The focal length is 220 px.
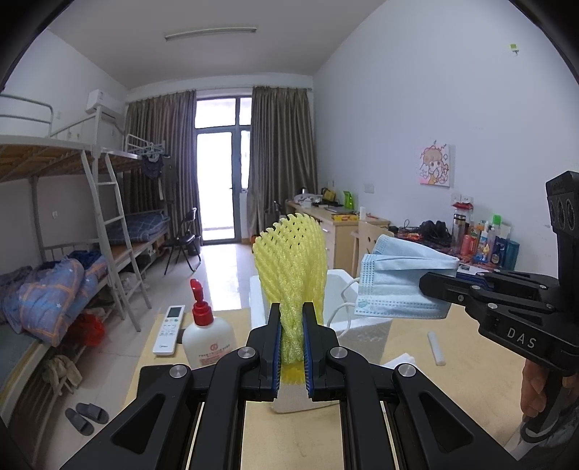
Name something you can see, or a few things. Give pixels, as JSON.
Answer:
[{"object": "yellow foam net", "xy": [291, 268]}]

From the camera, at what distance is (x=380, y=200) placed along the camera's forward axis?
1.981 meters

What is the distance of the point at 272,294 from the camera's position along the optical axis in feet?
0.395

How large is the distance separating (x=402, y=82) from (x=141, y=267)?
3448 mm

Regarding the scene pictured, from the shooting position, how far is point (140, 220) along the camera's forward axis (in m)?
2.732

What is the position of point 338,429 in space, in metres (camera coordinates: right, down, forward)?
(0.069, 0.258, 0.242)

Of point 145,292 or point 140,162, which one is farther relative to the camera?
point 140,162

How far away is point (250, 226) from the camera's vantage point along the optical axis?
3.657m

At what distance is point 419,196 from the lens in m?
1.467

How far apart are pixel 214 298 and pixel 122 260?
37.38 inches

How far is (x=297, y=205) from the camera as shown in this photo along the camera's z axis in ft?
9.716

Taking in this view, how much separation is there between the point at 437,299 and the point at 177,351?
0.462m

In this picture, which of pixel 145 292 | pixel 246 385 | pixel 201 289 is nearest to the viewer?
pixel 246 385

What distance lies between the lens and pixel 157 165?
7.415 ft

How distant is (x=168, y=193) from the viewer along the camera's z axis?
2.964m

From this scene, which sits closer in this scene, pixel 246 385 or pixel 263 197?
pixel 246 385

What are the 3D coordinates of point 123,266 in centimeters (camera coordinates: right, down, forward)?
(-148.4, 13.2, 156.6)

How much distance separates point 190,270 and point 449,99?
3.162 metres
